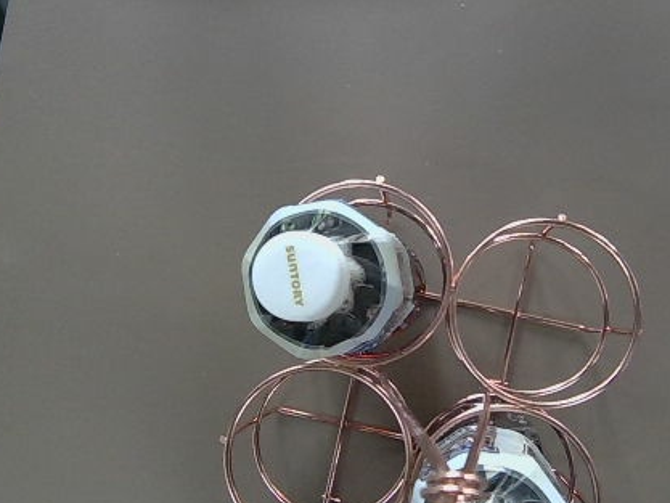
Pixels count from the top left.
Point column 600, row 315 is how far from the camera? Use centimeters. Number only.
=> 44.0
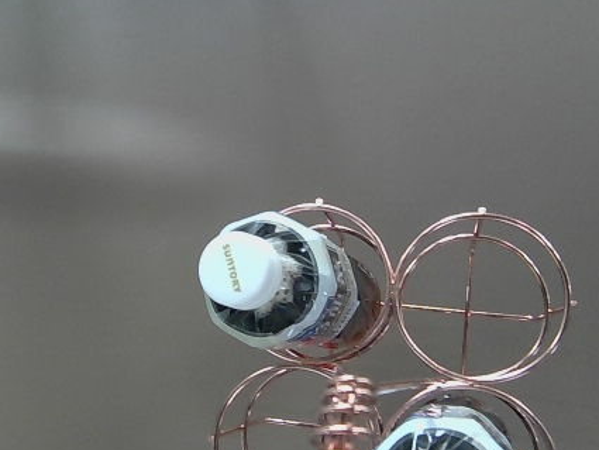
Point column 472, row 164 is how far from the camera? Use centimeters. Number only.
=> 54.4
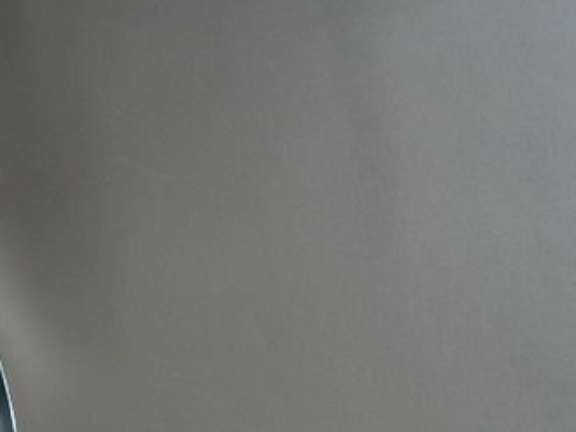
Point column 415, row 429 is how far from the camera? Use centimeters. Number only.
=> 35.3
